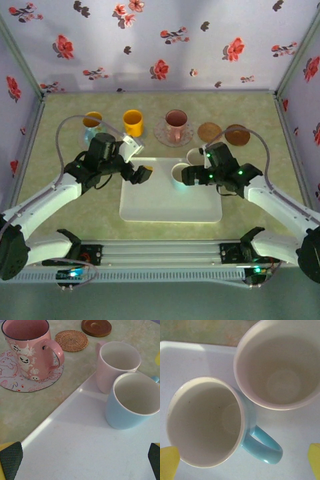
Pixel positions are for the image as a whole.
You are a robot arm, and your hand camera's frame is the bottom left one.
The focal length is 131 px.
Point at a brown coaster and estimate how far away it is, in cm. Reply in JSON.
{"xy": [96, 327], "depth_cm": 46.4}
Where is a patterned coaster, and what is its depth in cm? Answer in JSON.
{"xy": [13, 383], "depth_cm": 32.0}
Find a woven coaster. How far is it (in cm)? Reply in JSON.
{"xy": [72, 340], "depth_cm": 41.8}
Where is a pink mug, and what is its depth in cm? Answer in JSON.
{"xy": [26, 350], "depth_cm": 24.4}
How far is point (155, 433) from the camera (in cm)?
28.5
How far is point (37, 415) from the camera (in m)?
0.285
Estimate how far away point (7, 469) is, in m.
0.082
